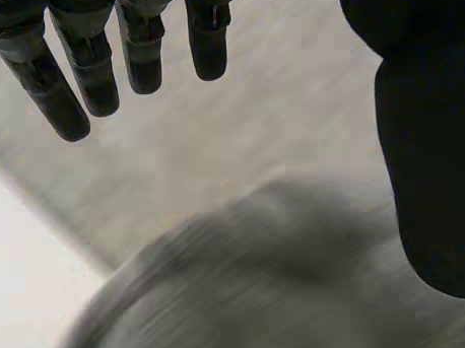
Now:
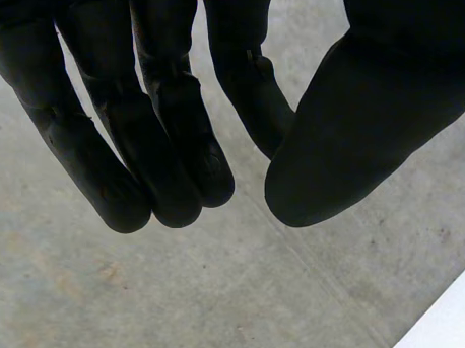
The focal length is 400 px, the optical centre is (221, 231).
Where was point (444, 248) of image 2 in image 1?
out of view
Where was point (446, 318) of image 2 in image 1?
out of view
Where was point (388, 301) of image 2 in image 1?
out of view
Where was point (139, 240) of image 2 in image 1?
out of view
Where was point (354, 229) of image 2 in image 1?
out of view
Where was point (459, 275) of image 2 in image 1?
out of view
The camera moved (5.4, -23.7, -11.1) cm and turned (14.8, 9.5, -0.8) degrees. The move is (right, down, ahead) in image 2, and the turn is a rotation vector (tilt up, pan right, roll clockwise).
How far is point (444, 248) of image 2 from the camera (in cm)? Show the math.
Match in image 1: out of view, so can't triangulate
Depth by eye ≈ 69.7 cm
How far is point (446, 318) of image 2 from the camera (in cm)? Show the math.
Match in image 1: out of view, so can't triangulate
Depth by eye ≈ 66.3 cm
